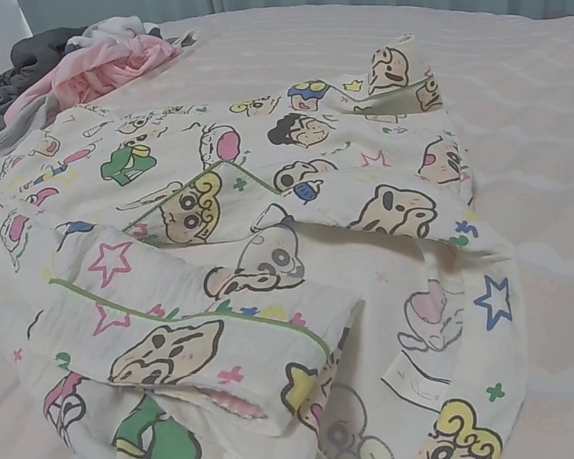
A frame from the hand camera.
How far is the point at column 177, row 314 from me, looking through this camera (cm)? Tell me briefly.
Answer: About 13.1 centimeters from the camera.
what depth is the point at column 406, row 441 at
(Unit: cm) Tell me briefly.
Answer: Approximately 10.7 centimeters.
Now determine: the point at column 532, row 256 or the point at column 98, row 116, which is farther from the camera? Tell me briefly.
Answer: It would be the point at column 98, row 116.
